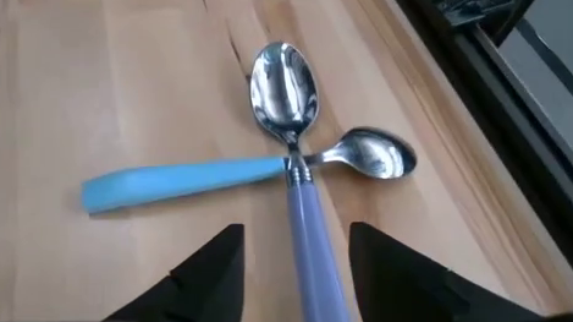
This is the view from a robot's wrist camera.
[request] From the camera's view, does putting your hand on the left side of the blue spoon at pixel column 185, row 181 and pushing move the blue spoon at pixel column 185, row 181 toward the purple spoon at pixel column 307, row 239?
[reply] yes
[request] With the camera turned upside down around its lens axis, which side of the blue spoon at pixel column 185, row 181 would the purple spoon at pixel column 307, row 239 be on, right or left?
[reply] left
